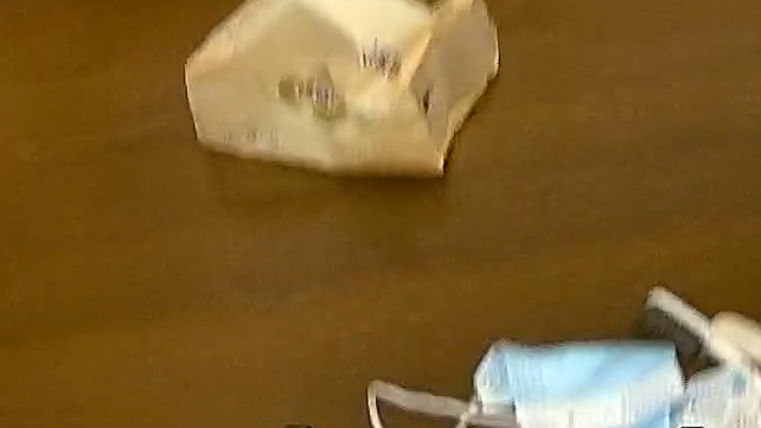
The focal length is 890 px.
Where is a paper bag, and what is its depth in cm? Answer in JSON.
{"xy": [332, 72], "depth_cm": 35.5}
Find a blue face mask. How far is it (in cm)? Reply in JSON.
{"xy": [609, 404], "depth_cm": 26.8}
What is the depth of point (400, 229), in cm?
37.0
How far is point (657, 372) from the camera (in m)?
0.272
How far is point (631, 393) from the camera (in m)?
0.269
